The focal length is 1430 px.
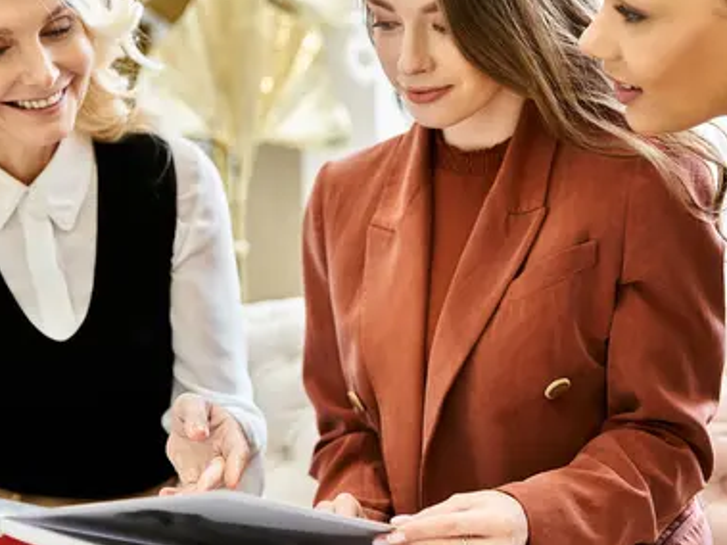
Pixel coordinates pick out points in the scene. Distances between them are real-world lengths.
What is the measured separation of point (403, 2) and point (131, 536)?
60cm

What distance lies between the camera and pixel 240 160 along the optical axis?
9.78 ft

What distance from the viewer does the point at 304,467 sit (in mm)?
2180

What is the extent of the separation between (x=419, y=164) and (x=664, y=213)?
11.0 inches

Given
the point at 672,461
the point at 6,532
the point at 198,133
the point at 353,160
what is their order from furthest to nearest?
the point at 198,133 → the point at 353,160 → the point at 672,461 → the point at 6,532

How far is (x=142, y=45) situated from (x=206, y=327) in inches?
60.4

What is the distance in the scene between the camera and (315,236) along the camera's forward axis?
1.70 meters

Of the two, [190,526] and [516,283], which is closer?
[190,526]

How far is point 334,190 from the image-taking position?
1.69 m

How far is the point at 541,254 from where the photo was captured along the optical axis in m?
1.49

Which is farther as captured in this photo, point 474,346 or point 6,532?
point 474,346

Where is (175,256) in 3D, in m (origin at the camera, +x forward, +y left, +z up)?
(1.78, 0.23, 0.02)

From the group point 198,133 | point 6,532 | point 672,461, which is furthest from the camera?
point 198,133

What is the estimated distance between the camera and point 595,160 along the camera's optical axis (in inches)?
59.2

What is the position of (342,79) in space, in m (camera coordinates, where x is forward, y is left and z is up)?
(3.18, 0.05, 0.43)

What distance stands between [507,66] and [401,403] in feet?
1.22

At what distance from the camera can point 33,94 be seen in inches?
64.6

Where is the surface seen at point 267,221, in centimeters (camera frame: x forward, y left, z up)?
(346, 23, 12)

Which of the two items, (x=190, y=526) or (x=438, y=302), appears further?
(x=438, y=302)

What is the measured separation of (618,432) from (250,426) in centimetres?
48

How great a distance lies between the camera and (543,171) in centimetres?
152

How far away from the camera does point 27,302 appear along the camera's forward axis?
1.73m

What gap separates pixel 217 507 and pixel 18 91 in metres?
0.69
